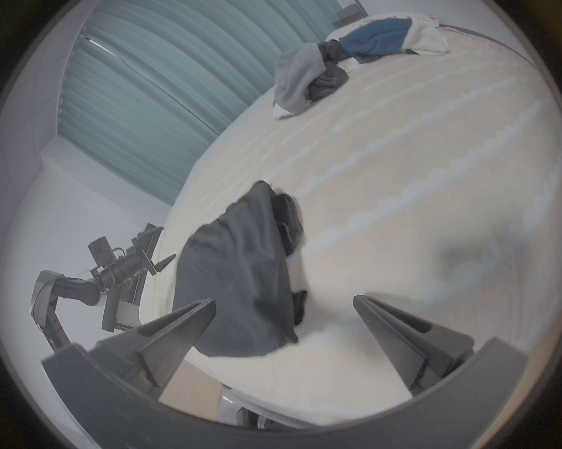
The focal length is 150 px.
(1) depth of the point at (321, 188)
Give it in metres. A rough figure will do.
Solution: 0.17 m
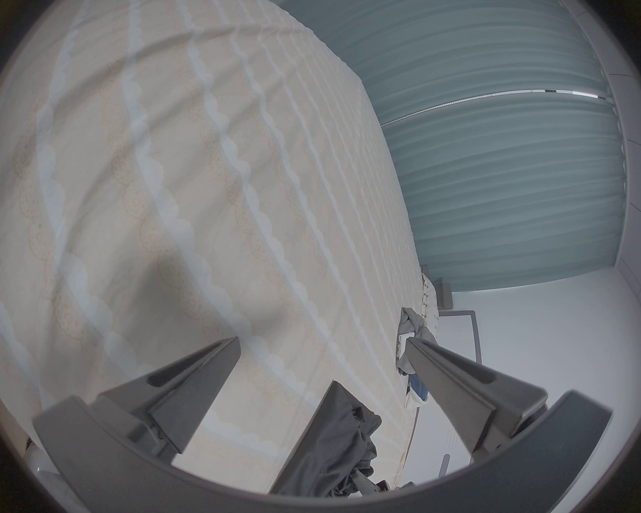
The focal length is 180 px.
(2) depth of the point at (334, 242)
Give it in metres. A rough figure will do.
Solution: 0.27 m
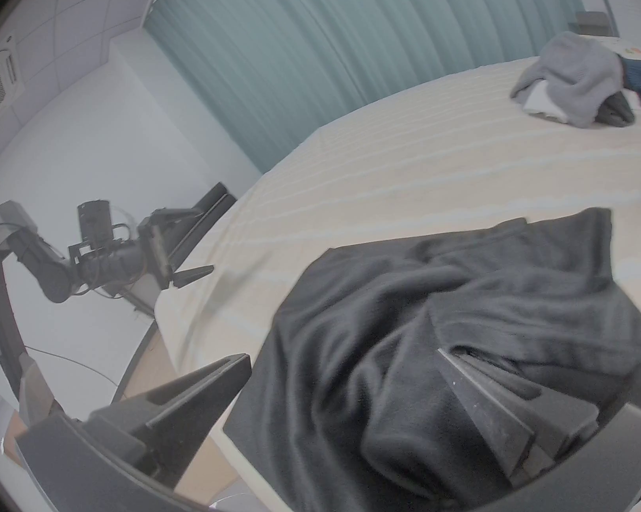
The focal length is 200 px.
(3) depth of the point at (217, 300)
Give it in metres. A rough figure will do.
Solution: 0.34 m
